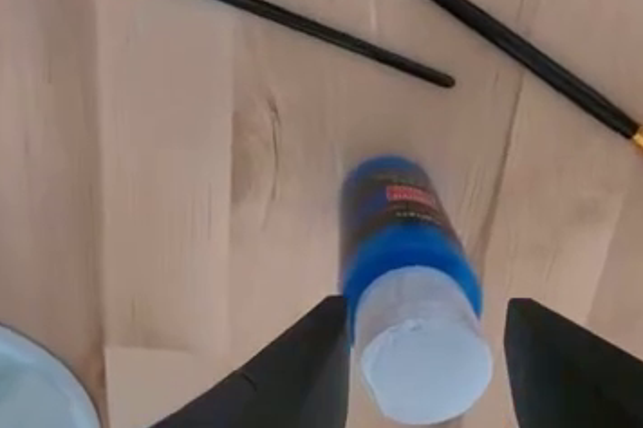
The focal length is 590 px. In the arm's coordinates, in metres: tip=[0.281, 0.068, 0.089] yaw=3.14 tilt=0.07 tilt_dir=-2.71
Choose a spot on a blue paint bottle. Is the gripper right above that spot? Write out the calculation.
Blue paint bottle: at (414, 275)
Spot straight below the gripper: (438, 349)
Offset right in the image ≈ -0.004 m
Offset up in the image ≈ 0.012 m
Image right, in the arm's axes = (cos(yaw), sin(yaw)) = (cos(3.14), sin(3.14)) = (-1.000, 0.002)
Image up, in the arm's axes = (-sin(yaw), cos(yaw)) = (-0.002, -1.000)
Move = offset right · image right + offset up · image up = -0.004 · (-1.000, 0.002) + 0.012 · (-0.002, -1.000) = (0.004, -0.012) m
Target = tip + move = (0.281, 0.068) + (0.004, -0.012) = (0.285, 0.056) m
Length of the move = √(0.004² + (-0.012)²) = 0.013 m
Lined up (within 0.02 m)? 0.013 < 0.02, so yes
